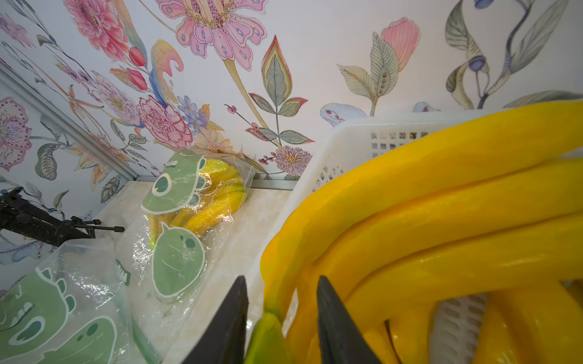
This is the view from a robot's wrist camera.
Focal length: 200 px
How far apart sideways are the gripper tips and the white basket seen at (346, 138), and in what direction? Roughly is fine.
3 in right
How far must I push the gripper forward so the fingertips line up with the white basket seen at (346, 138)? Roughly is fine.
8 in
